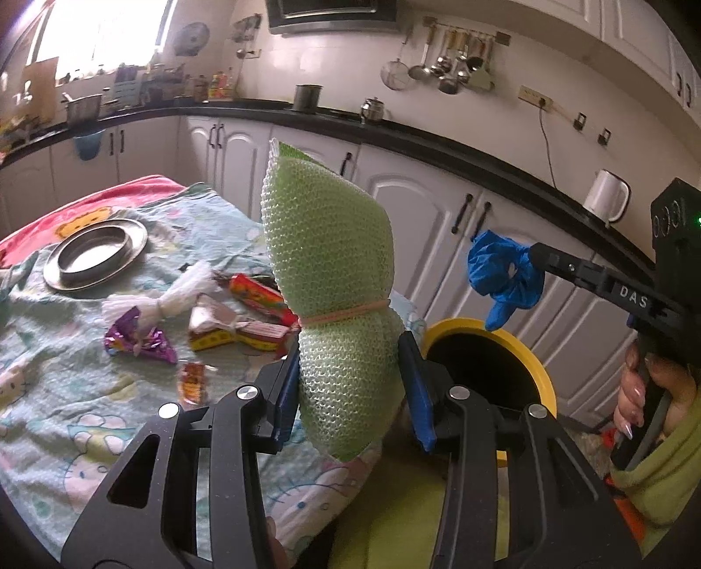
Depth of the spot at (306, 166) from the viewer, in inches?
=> I'd say 3.6 inches.
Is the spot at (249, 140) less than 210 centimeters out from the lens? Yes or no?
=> Yes.
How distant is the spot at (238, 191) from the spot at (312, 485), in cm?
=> Just about 124.3 centimeters.
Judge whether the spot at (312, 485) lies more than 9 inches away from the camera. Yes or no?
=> No.
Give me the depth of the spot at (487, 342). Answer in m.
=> Depth: 0.451 meters.
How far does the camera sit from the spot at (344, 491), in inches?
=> I'd estimate 6.6 inches.
